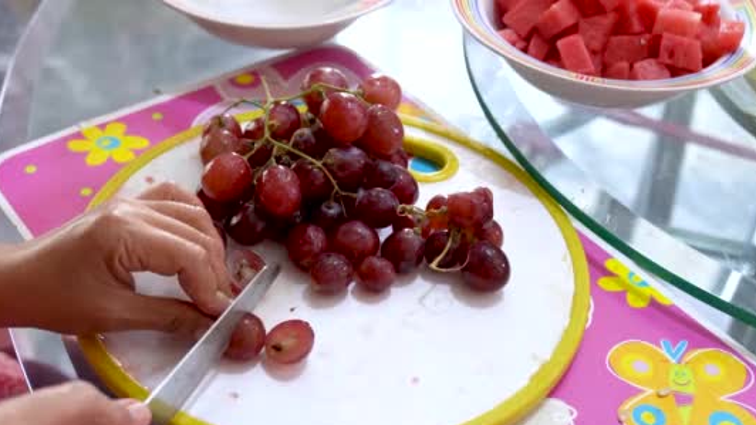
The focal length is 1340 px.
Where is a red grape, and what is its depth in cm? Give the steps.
Position in the image: (279, 191)
Edge pixels: (273, 165), (284, 218)
Size in pixels = sqrt((284 - 273)**2 + (218 - 165)**2) = 54 px
Actual size ~ 2.5 cm
Depth = focal length * actual size / size in pixels = 1340 * 2.5 / 54 = 62.0 cm
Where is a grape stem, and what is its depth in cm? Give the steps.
Position in the image: (286, 145)
Edge pixels: (260, 77), (350, 196)
Size in pixels = sqrt((350 - 260)**2 + (196 - 77)**2) = 149 px
Actual size ~ 7.4 cm
Depth = focal length * actual size / size in pixels = 1340 * 7.4 / 149 = 66.6 cm
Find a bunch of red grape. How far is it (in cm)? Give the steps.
Position in the image: (341, 192)
Edge pixels: (205, 132), (509, 266)
Size in pixels = sqrt((509 - 205)**2 + (266 - 132)**2) = 332 px
Actual size ~ 15.9 cm
Depth = focal length * actual size / size in pixels = 1340 * 15.9 / 332 = 64.2 cm
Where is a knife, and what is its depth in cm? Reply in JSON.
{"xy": [188, 375], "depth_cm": 56.7}
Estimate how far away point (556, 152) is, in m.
0.71
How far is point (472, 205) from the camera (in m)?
0.62
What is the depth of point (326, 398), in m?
0.58
